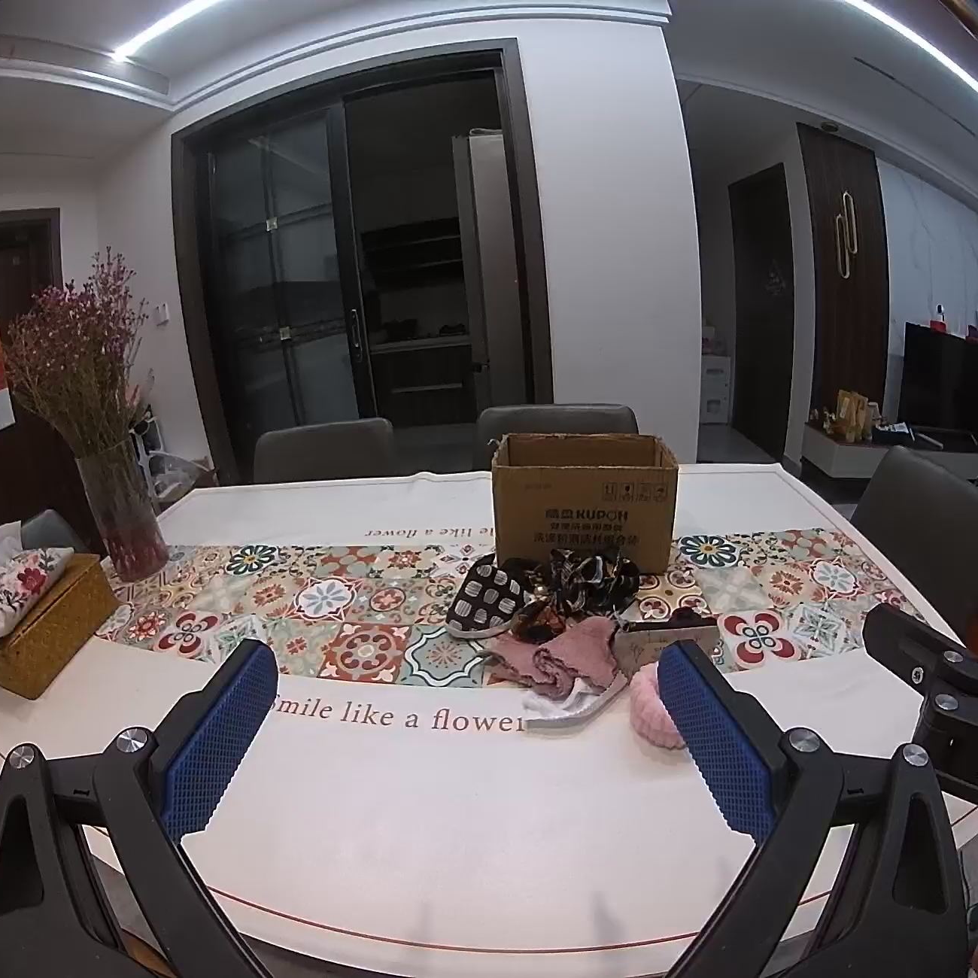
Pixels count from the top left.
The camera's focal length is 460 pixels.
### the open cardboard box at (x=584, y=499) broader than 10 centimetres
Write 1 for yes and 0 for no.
1

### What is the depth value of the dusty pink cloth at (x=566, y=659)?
425 millimetres

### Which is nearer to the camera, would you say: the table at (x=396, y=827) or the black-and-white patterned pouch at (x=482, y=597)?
The table

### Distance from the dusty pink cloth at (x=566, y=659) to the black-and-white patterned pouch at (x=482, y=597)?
124 millimetres

